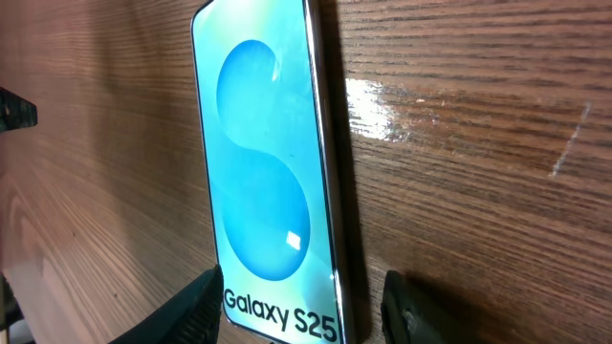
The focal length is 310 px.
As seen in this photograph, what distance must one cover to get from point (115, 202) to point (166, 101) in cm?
10.8

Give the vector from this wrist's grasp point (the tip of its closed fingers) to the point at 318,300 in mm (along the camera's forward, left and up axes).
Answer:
(8, -5, -8)

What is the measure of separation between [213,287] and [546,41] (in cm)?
10.4

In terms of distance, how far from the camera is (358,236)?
10.6cm

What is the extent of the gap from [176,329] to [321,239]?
0.05 meters

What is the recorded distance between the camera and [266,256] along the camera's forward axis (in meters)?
0.12

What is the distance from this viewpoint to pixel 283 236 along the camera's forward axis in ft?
0.36

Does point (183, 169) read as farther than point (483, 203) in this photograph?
Yes

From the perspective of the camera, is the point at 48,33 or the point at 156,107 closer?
the point at 156,107

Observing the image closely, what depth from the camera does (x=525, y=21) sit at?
7.3 centimetres

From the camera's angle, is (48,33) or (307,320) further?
(48,33)

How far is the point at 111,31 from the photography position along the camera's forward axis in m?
0.22

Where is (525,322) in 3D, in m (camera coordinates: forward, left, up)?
(0.077, -0.056, -0.038)

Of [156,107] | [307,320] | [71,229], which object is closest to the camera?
[307,320]

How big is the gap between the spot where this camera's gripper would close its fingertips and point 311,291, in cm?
1.1

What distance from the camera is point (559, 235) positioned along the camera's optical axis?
0.237ft

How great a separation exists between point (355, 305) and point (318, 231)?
0.03 m

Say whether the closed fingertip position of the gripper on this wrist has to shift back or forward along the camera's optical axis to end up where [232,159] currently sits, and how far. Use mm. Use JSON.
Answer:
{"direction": "forward", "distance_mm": 28}

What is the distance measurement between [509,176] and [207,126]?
0.355 feet

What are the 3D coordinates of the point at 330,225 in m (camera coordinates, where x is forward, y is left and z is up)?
(0.099, -0.009, -0.017)

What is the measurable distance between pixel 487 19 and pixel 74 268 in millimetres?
396

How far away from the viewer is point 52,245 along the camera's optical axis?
36.6cm

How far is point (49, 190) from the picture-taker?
1.171ft

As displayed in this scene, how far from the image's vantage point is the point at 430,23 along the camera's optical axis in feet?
0.28

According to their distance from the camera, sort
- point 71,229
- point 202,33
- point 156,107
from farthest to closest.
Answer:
1. point 71,229
2. point 156,107
3. point 202,33

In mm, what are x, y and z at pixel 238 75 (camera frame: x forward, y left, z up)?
(116, 24, 36)

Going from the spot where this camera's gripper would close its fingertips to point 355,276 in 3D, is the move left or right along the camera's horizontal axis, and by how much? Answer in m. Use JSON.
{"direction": "right", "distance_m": 0.018}
